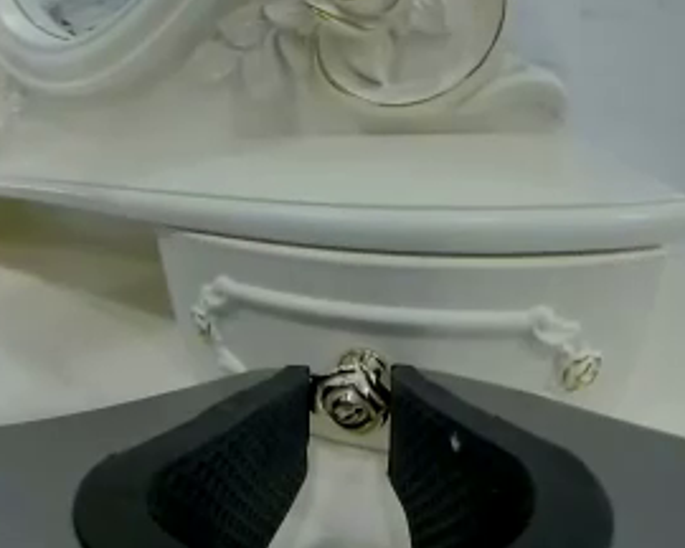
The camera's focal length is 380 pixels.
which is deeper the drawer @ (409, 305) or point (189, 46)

point (189, 46)

